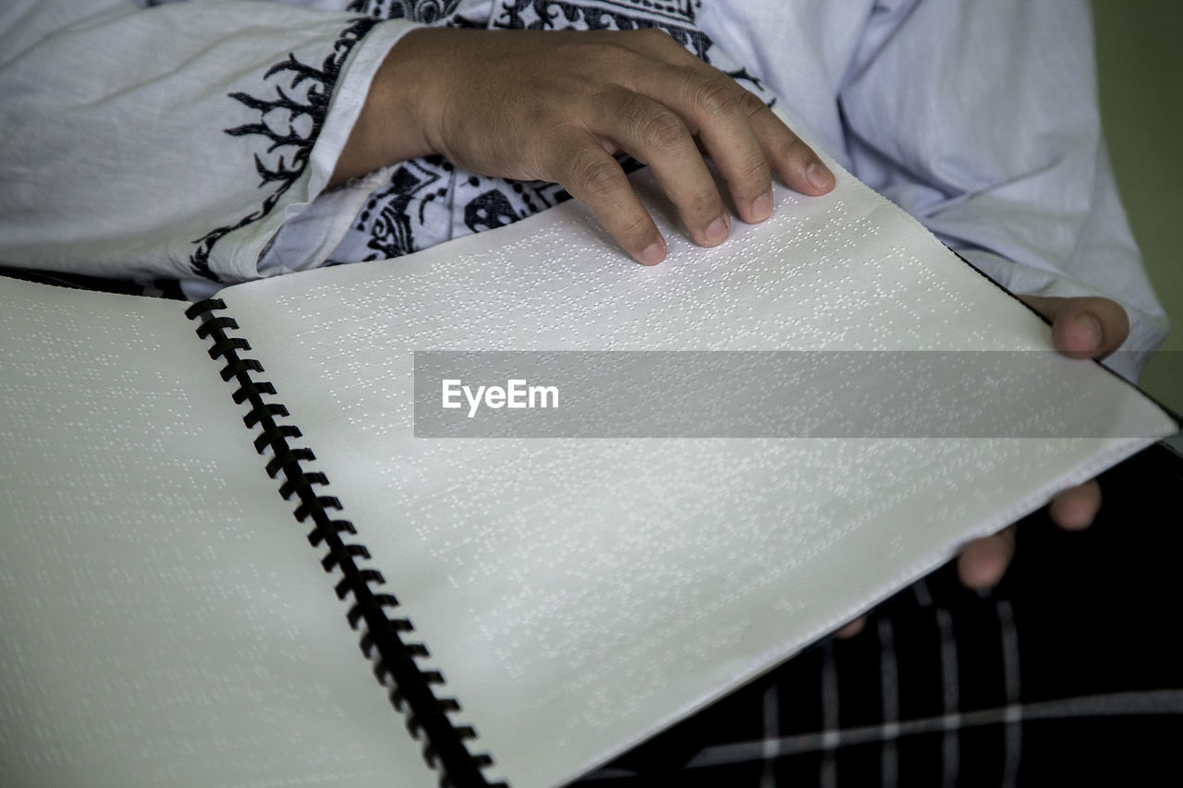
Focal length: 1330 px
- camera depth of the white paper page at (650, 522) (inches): 18.5
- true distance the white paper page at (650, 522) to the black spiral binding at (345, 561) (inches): 4.2
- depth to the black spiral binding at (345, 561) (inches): 17.9
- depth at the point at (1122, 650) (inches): 18.7
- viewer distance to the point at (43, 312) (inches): 20.8
